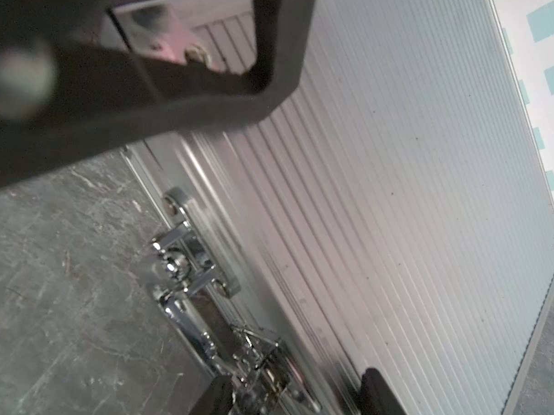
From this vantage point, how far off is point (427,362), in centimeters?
12
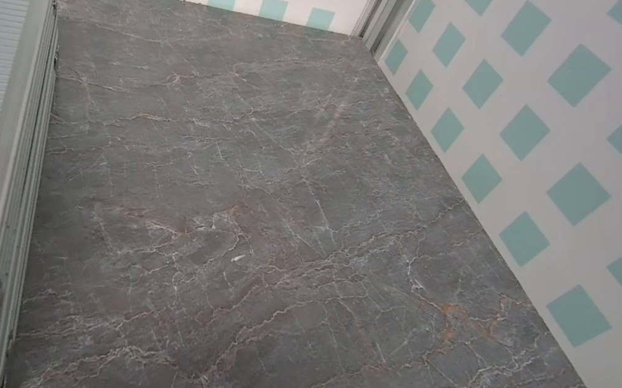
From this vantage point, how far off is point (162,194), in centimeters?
23
